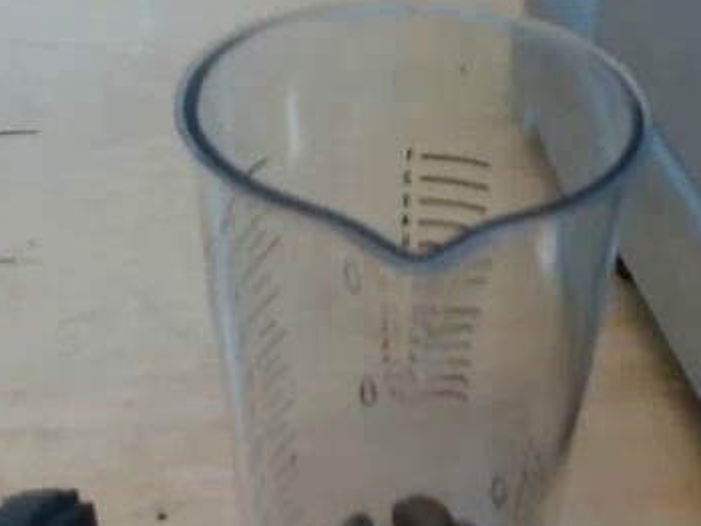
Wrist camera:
Estimate the camera's range to the point at column 135, row 187.
Answer:
It's 327 millimeters away.
In terms of distance to the camera, which is greater: the point at column 111, row 512 or the point at column 35, row 278?
Answer:
The point at column 35, row 278, by depth.
What's the camera's distance to the point at column 569, row 346?
Answer:
Looks like 137 millimeters.
Which is the far one, the point at column 340, row 488 or the point at column 95, row 255?
Answer:
The point at column 95, row 255 is the more distant one.
How far away from the viewer does the point at column 231, row 512 sit?
Answer:
I'd estimate 233 millimeters.
